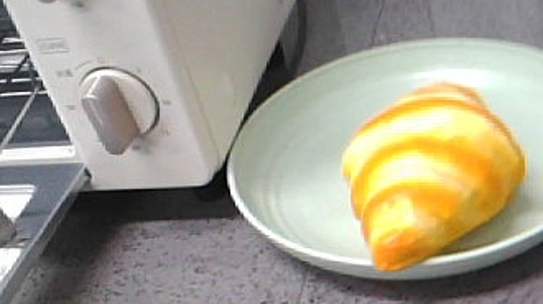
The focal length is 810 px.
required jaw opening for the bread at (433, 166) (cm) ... 8
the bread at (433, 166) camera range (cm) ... 34
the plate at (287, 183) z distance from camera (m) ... 0.43
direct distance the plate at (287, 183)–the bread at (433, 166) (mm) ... 115
